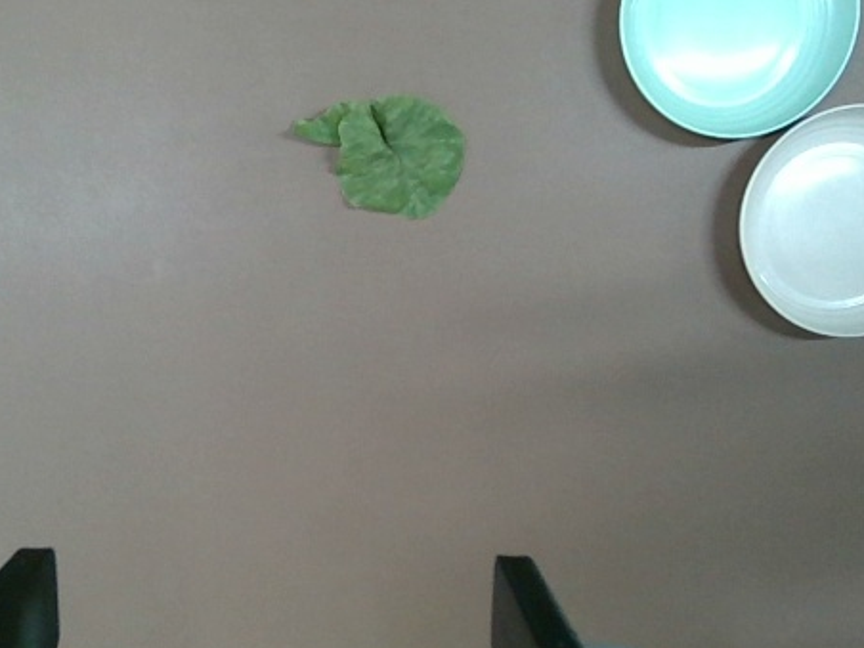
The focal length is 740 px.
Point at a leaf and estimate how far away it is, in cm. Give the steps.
Pixel: (400, 159)
Opposite edges: (356, 101), (435, 209)
Span in the image = √((435 - 356)² + (209 - 101)²) = 134 px
Physical span ≈ 11.6 cm
Depth = focal length × physical span / span in the image = 740 × 11.6 / 134 = 64.1 cm
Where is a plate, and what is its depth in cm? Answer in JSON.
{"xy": [740, 8], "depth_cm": 62.8}
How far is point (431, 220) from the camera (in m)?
0.66
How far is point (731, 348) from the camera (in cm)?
66.5
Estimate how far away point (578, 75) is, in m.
0.64
